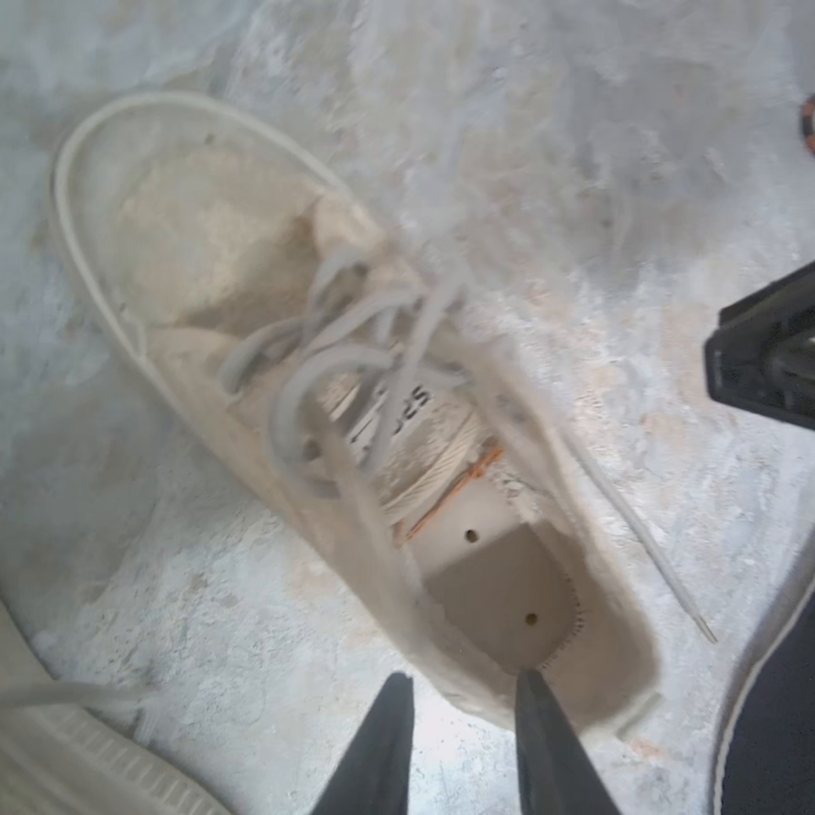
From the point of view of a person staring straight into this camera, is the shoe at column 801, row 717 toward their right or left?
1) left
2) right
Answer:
1
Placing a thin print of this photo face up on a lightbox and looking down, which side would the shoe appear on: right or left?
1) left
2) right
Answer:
2
